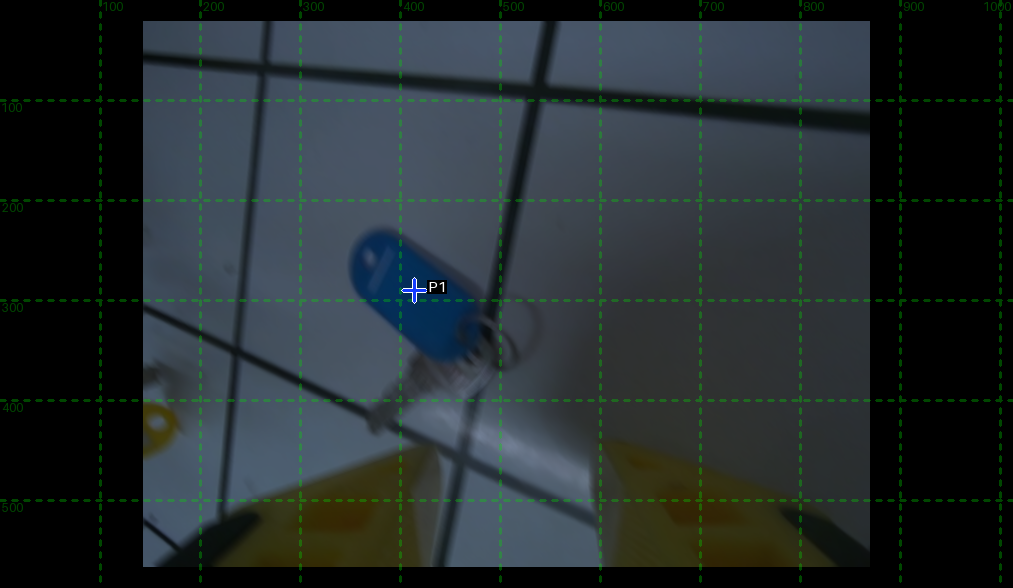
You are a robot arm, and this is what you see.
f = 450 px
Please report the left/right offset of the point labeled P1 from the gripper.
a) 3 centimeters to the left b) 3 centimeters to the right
a

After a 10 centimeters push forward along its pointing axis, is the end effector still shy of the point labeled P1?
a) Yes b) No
b

